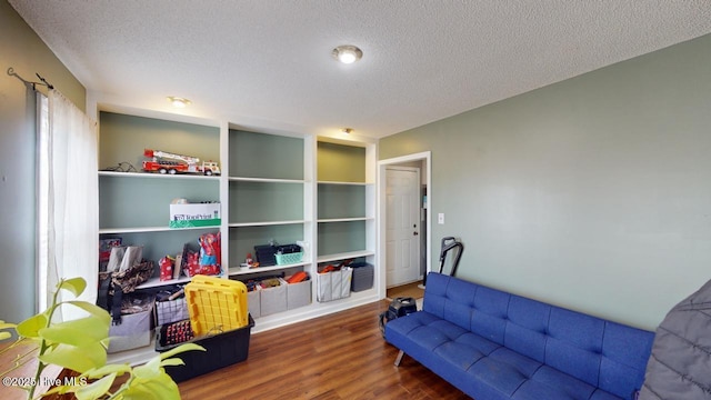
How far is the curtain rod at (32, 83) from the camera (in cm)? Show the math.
Edges: (7, 74), (52, 85)
True size: about 25.1 cm
Apparent size = sqrt((52 - 7)^2 + (85 - 74)^2) = 46 px
Focal length: about 270 px
Depth = focal length * true size / apparent size = 270 * 25.1 / 46 = 147.3 cm
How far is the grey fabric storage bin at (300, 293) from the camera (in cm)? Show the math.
Edges: (310, 280), (288, 309)
True size: about 44.6 cm
Apparent size = sqrt((310 - 288)^2 + (309 - 280)^2) = 36 px
Depth = focal length * true size / apparent size = 270 * 44.6 / 36 = 334.5 cm
